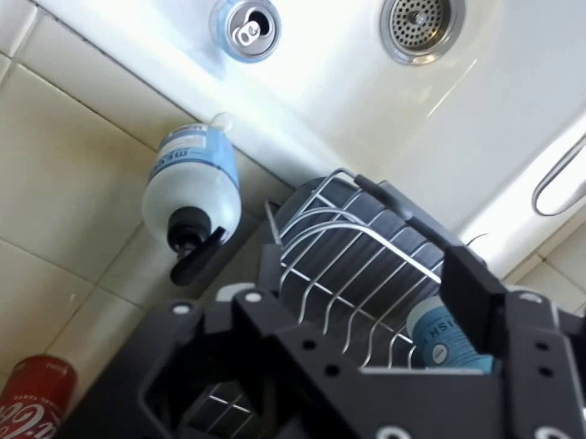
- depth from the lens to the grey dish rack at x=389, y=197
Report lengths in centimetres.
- Roughly 30.5 centimetres.
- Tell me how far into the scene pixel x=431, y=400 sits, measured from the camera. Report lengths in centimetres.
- Roughly 8.8 centimetres.
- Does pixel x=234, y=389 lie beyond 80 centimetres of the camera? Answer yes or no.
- No.
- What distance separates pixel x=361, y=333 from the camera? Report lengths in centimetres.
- Roughly 46.4 centimetres.
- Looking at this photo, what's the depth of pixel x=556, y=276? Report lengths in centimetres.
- Roughly 51.3 centimetres.
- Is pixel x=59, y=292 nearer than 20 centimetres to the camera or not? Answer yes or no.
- No.
